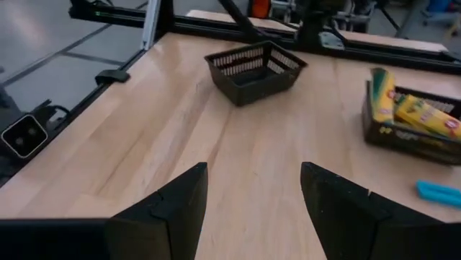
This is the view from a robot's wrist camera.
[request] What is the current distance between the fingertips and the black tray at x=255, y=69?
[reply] The gap is 0.403 metres.
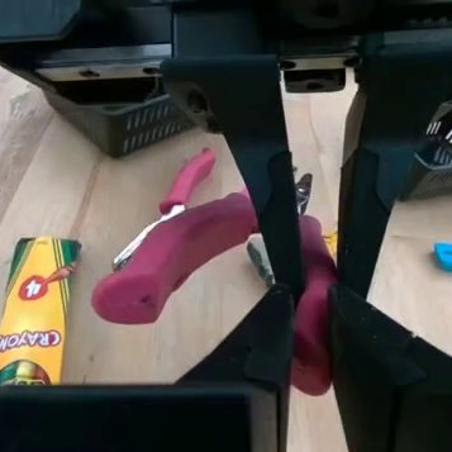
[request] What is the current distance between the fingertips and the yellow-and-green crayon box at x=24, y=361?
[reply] The gap is 0.150 metres.
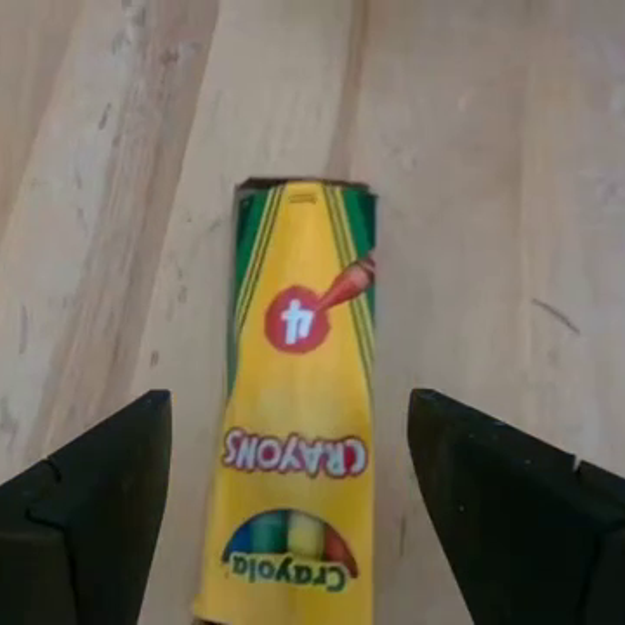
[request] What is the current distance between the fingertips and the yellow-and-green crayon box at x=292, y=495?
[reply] The gap is 0.017 metres.
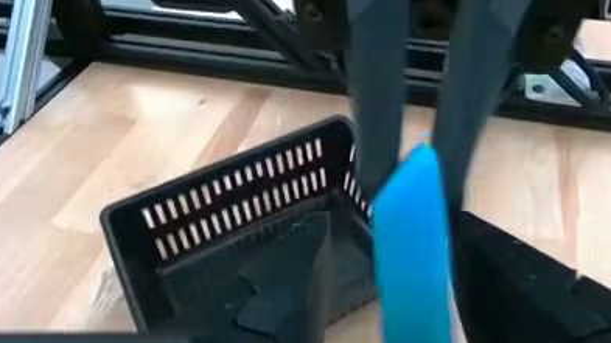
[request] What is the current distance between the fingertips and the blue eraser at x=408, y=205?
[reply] The gap is 0.027 metres.
